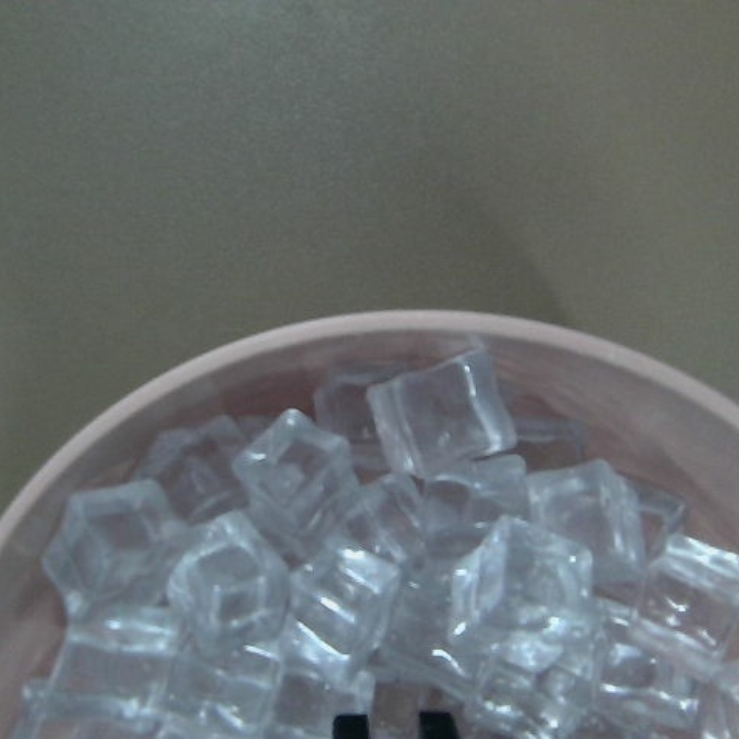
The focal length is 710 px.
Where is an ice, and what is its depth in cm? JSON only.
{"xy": [441, 416], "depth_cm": 16.4}
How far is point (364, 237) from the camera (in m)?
0.225
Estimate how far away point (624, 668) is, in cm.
16.2
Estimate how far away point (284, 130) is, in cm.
22.3
